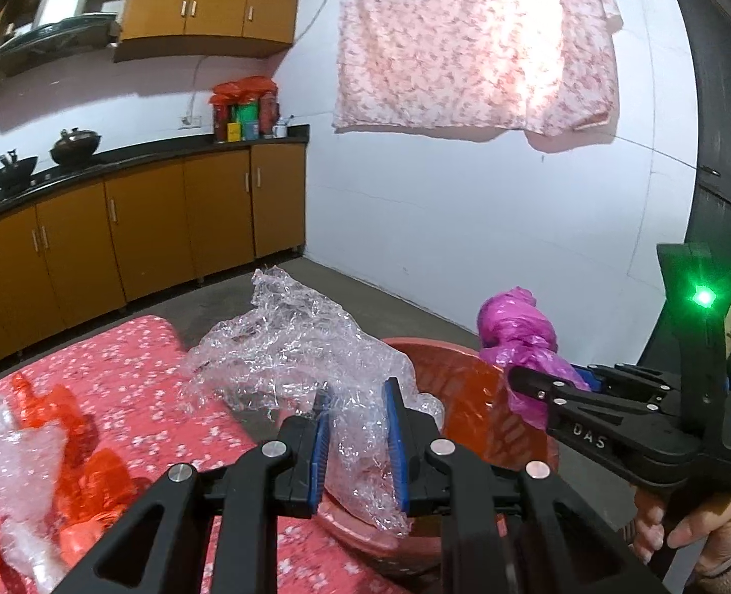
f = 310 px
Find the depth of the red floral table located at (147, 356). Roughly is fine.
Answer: about 32 cm
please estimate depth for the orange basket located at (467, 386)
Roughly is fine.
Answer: about 38 cm
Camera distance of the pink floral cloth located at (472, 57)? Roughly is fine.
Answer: about 90 cm
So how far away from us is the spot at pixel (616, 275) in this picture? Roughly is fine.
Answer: about 82 cm
